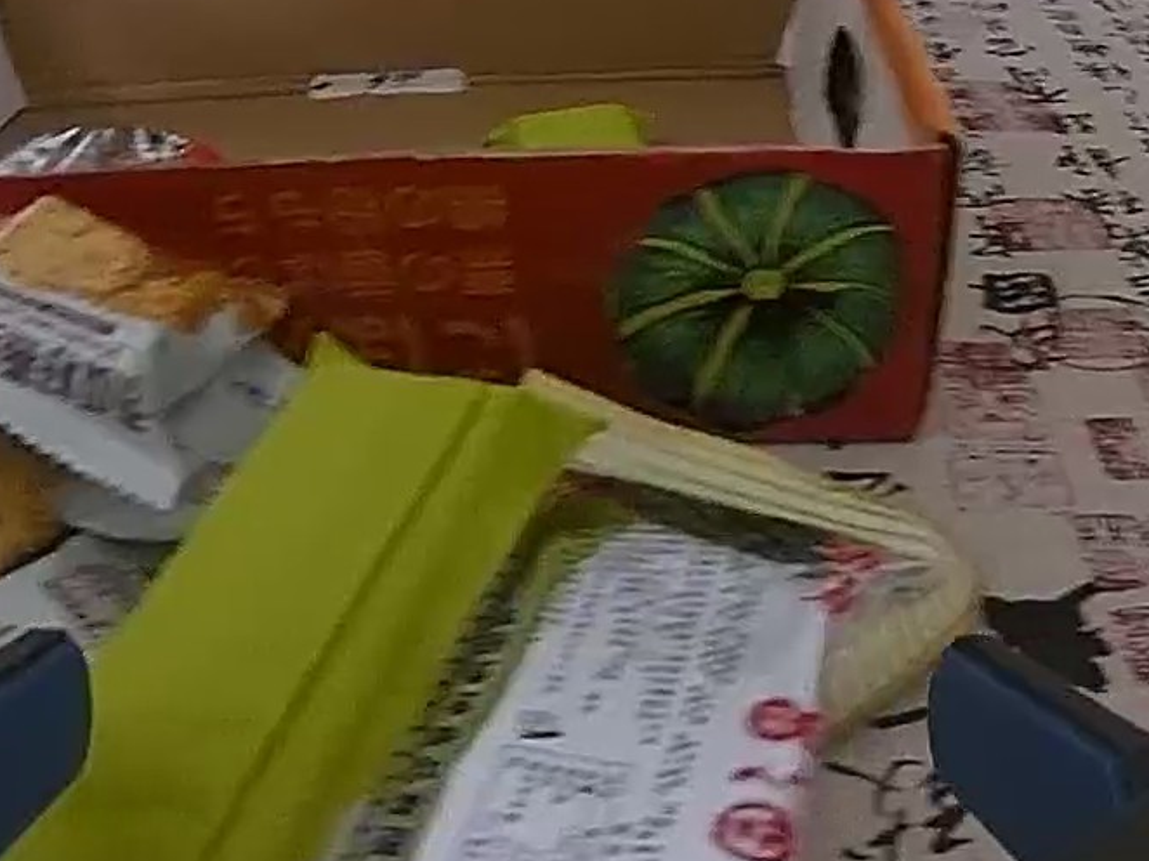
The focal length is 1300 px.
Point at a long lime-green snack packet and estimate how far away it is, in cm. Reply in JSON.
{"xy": [273, 665], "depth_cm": 16.2}
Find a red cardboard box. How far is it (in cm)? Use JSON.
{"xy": [747, 273], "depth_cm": 25.1}
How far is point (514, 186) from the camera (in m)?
0.245
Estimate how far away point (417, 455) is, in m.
0.195
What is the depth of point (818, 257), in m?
0.247
